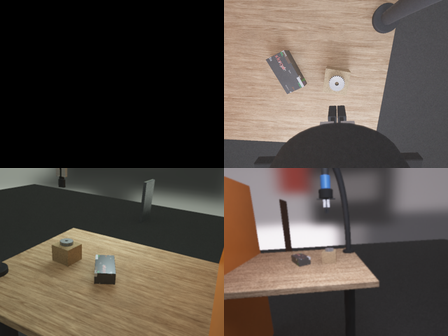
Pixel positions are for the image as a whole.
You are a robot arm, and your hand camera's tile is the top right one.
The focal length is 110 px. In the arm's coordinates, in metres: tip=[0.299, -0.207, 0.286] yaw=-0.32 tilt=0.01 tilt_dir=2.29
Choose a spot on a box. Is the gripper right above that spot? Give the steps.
Box: at (335, 72)
Where the gripper would land: (336, 77)
Gap right in the image ≈ -0.003 m
Gap up in the image ≈ 0.012 m
Image right, in the arm's axes = (cos(yaw), sin(yaw)) = (cos(-0.32), sin(-0.32)) = (0.949, -0.315)
Image up, in the arm's axes = (-sin(yaw), cos(yaw)) = (0.315, 0.949)
Move = gap right × image right + gap up × image up = -0.003 × (0.949, -0.315) + 0.012 × (0.315, 0.949) = (0.001, 0.012) m
Goal = tip + move = (0.299, -0.207) + (0.001, 0.012) = (0.300, -0.195) m
Distance to move = √(0.001² + 0.012²) = 0.012 m
Lined up (within 0.02 m)? 0.012 < 0.02, so yes
